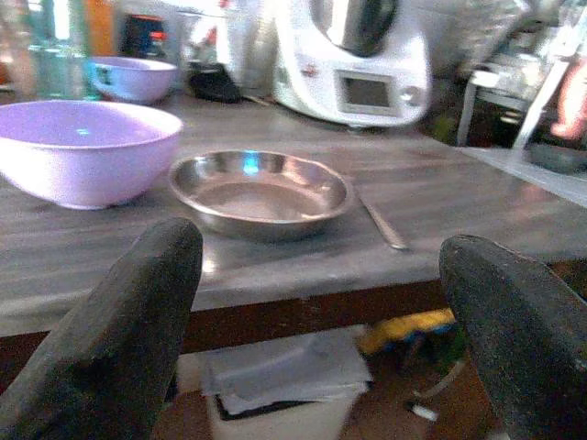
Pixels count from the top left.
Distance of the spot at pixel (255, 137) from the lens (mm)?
547 mm.
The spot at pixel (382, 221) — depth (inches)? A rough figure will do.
14 in.
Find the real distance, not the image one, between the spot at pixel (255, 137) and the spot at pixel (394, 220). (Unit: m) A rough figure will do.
0.27 m.
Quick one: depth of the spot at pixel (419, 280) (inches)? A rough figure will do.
12 in.
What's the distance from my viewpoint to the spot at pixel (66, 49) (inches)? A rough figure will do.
17 in.
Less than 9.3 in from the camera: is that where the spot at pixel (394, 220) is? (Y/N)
N.
